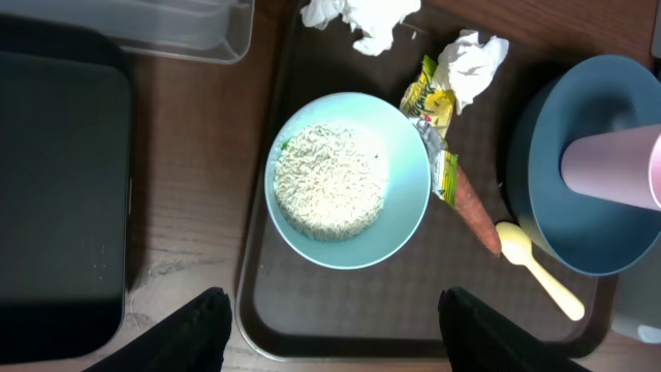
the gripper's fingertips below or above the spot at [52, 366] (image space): above
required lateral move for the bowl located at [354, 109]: right
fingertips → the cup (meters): 0.316
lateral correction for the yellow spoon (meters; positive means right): 0.174
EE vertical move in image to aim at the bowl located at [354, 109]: up
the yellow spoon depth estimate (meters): 0.318
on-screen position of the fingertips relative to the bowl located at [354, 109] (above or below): below
